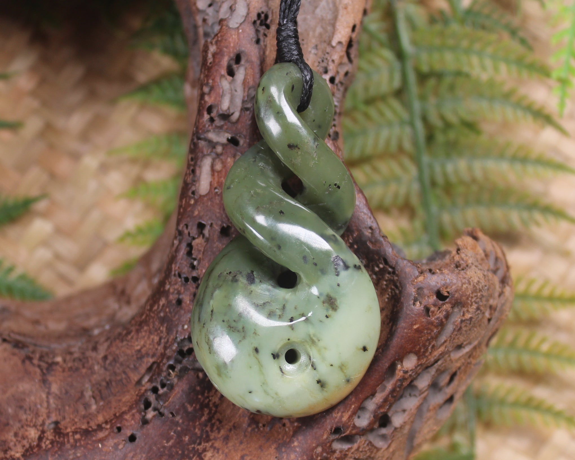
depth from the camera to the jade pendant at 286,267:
129 mm.
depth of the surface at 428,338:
132 mm.
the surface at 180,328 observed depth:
137 mm.
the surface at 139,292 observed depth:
158 mm.
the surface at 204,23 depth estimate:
148 mm.
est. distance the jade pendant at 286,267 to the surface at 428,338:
26 mm.
